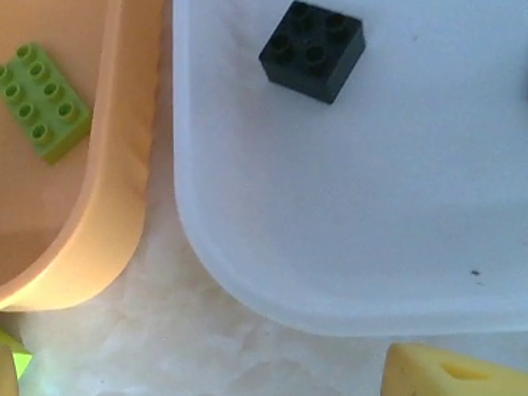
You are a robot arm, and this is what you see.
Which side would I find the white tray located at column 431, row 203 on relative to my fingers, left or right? Right.
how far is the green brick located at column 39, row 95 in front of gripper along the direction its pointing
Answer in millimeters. Roughly 196mm.
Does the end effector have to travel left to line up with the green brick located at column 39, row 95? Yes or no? Yes.
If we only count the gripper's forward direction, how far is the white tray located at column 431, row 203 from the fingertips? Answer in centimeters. Roughly 10.9cm.
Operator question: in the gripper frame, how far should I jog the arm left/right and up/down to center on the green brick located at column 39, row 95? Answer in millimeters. 77mm left / 20mm down.
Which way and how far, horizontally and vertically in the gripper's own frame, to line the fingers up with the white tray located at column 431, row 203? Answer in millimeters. 85mm right / 31mm down.
